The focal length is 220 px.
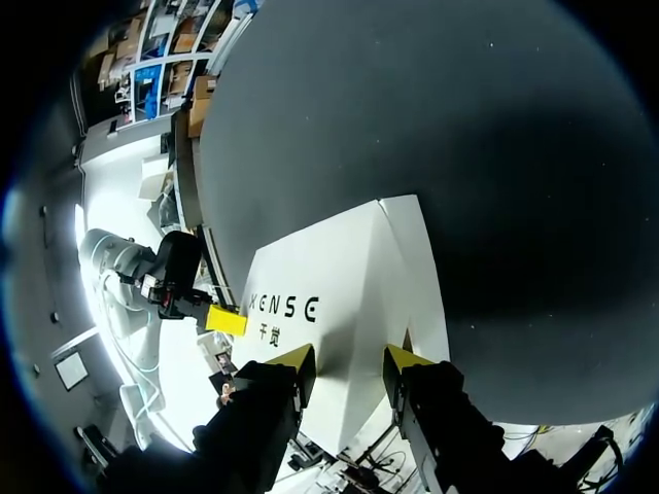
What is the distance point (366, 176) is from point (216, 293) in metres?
1.370

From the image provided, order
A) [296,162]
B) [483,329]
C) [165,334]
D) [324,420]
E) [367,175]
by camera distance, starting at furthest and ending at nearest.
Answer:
[165,334]
[296,162]
[367,175]
[483,329]
[324,420]

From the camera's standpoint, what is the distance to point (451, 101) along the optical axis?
9.4 cm

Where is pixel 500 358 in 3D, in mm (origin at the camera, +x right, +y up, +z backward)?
(116, -71, -119)

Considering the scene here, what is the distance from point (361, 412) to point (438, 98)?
0.638 ft

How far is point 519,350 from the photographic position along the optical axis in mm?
107

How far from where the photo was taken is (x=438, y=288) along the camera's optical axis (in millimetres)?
143

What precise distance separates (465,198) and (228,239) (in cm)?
55.1

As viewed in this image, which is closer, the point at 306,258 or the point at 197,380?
the point at 306,258

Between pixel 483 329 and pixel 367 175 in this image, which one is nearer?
pixel 483 329

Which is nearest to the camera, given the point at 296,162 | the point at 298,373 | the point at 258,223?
the point at 298,373

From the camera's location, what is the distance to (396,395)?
0.078 metres

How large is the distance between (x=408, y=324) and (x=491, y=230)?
0.077 m

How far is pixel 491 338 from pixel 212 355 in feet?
11.368

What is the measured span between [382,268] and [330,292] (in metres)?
0.036

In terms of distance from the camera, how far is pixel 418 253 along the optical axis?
0.134 m

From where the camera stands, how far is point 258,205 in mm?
310

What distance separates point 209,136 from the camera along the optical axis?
1.516ft

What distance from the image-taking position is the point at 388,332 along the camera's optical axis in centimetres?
11.5

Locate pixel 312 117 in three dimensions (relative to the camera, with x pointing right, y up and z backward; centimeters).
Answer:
(-3.2, 14.3, -17.7)

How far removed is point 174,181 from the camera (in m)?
2.128

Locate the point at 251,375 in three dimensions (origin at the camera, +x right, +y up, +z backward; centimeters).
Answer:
(-3.6, -4.3, -7.0)
